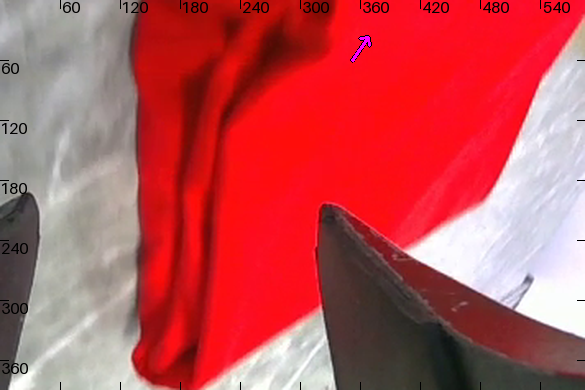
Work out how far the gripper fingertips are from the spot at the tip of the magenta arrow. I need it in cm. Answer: 8.9 cm.
